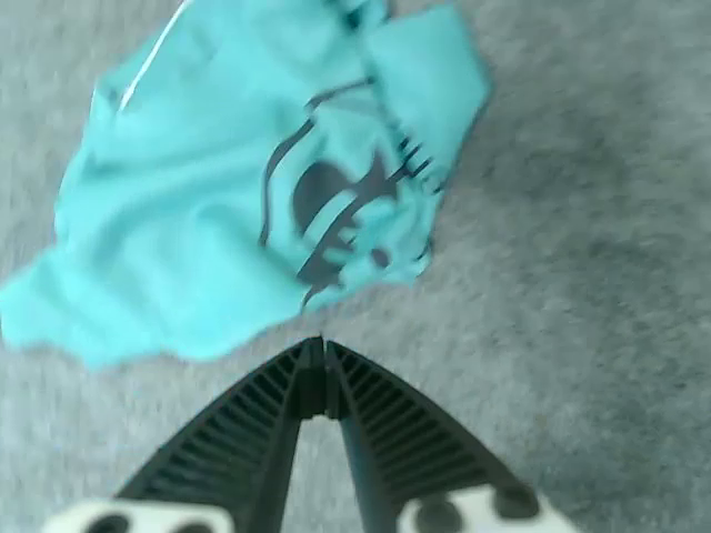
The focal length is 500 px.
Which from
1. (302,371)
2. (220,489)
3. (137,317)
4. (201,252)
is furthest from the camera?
(137,317)

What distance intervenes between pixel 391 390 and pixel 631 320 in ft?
0.630

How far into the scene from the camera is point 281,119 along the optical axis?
22.0 cm

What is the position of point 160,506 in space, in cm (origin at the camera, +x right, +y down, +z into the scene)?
(-2.9, 3.6, 7.6)

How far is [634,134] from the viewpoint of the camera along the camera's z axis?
243mm

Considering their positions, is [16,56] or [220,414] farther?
[16,56]

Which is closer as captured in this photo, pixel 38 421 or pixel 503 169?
pixel 503 169

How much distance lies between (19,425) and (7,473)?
0.031 m

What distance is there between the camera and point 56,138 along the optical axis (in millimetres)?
269

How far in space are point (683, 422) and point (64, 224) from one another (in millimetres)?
314

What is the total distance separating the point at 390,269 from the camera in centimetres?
23.1

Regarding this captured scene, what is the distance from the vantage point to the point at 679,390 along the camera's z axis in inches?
9.82

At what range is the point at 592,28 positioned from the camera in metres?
0.241

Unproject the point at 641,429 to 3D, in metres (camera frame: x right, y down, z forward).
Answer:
(0.145, 0.081, 0.253)

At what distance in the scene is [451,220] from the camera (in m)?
0.253

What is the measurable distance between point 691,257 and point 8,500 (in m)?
0.392

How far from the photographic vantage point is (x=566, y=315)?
0.252 m
